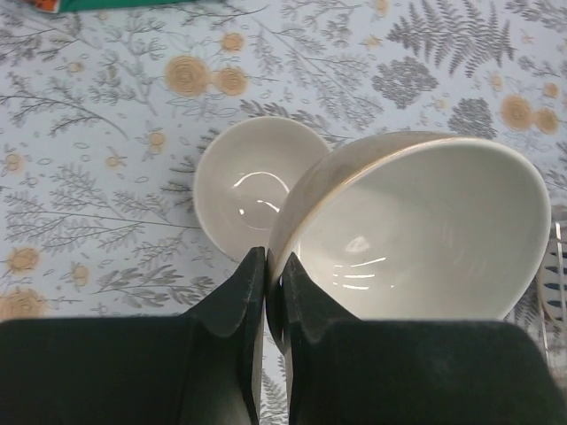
Operator: Find the distance between the spot at (x=355, y=194) and the spot at (x=199, y=57). I need it in inches. Digits only.
Robot: 8.9
Operator: Find the distance between the spot at (x=368, y=275) and the spot at (x=177, y=20). I need it in inches. Digits only.
Robot: 11.3
Operator: Find the distance between the spot at (x=482, y=253) and the spot at (x=366, y=57). I need it in inches. Digits only.
Robot: 10.3
Operator: Say the depth of the spot at (x=415, y=274). I need it in inches. Digits only.
Robot: 7.3
Operator: Which is at a greater distance from the camera, the spot at (x=482, y=253) or the spot at (x=368, y=275)?
Robot: spot at (x=368, y=275)
Operator: How do the spot at (x=366, y=57) and the spot at (x=355, y=194) compare, which is closer to the camera?
Robot: spot at (x=355, y=194)
Operator: What's the depth of the spot at (x=199, y=57) in this frame in inches? Digits only.
Robot: 12.7
Operator: What distance is the spot at (x=177, y=20) from the camera at in inches? Digits only.
Robot: 12.6
